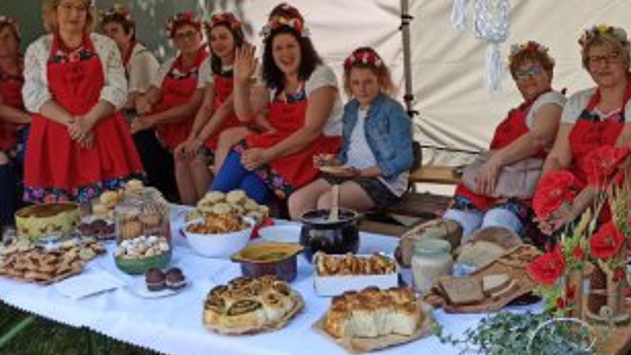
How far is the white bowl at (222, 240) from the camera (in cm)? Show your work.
Edges: (183, 235), (253, 231)
Actual size: about 20.8 cm
Apparent size = sqrt((253 - 183)^2 + (235 - 231)^2) = 70 px
Focal length: about 920 px
Distance = focal length * actual size / apparent size = 920 * 20.8 / 70 = 273.4 cm
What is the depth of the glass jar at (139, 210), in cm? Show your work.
Edges: (114, 213), (170, 213)
Actual size: about 17.0 cm
Apparent size = 170 - 114 = 56 px
Distance = focal length * actual size / apparent size = 920 * 17.0 / 56 = 279.3 cm
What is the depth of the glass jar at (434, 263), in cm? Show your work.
Edges: (423, 236), (423, 296)
Actual size: about 15.0 cm
Apparent size = 296 - 236 = 60 px
Distance = focal length * actual size / apparent size = 920 * 15.0 / 60 = 230.0 cm
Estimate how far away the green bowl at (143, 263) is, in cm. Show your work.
Edges: (116, 266), (171, 262)
Actual size: about 15.5 cm
Apparent size = sqrt((171 - 116)^2 + (266 - 262)^2) = 55 px
Distance = focal length * actual size / apparent size = 920 * 15.5 / 55 = 259.3 cm
